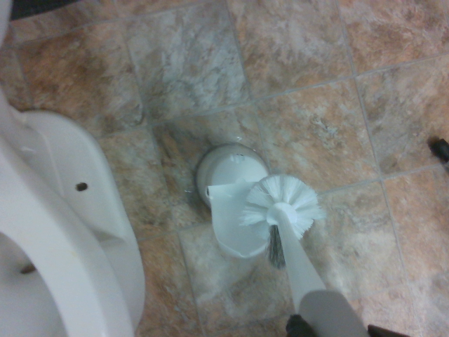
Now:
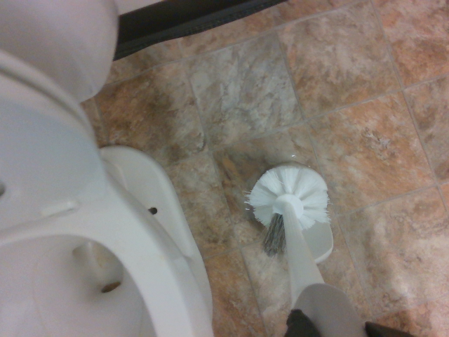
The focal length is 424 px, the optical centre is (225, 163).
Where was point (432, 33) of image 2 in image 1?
[390, 18]
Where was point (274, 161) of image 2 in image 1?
[218, 141]
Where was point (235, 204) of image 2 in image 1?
[174, 185]
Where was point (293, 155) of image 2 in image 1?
[238, 137]
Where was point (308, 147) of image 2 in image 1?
[254, 129]
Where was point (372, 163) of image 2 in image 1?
[318, 152]
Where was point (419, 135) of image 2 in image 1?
[367, 126]
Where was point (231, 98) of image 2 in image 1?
[174, 69]
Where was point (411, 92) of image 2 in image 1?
[363, 80]
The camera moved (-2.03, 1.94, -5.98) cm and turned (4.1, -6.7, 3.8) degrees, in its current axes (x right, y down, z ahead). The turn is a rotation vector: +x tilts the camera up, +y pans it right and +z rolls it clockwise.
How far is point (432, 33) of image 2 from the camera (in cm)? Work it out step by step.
In image 1: (390, 18)
Lens distortion: small
With the camera's turn undone = (390, 18) rotated by (-4.1, 6.7, -3.8) degrees = (436, 32)
Shift in x = 436 - 432 = 4 px, too small to triangulate
Estimated depth: about 84.0 cm
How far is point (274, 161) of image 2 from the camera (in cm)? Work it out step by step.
In image 1: (218, 141)
Lens distortion: small
With the camera's turn undone = (218, 141) rotated by (-4.1, 6.7, -3.8) degrees = (267, 170)
Shift in y = 170 - 161 = 9 px, too small to triangulate
Estimated depth: about 83.7 cm
